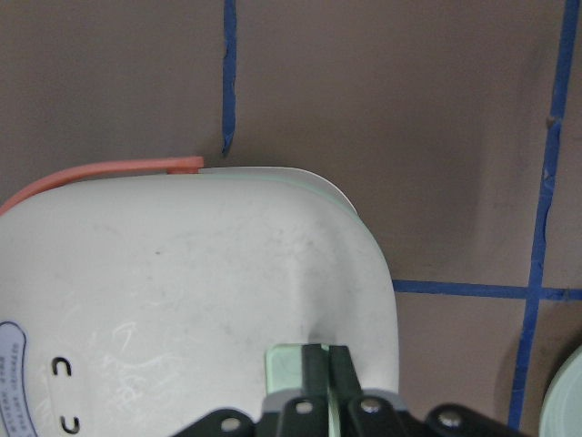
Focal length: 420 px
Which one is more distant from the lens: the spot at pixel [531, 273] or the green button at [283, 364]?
The spot at pixel [531, 273]
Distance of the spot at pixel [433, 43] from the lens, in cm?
About 30.4 centimeters
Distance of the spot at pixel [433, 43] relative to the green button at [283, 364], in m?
About 0.255 meters
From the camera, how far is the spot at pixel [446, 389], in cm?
About 35.0 centimeters
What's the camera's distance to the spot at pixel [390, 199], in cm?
About 32.6 centimeters
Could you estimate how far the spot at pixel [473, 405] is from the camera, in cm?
About 35.1 centimeters
